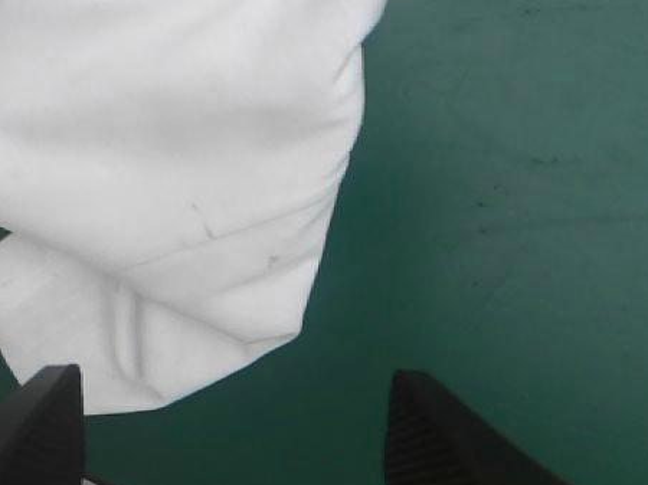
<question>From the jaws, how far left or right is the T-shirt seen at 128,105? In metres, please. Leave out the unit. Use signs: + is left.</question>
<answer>0.030</answer>
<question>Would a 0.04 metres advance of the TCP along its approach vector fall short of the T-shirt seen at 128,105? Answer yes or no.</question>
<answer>yes</answer>
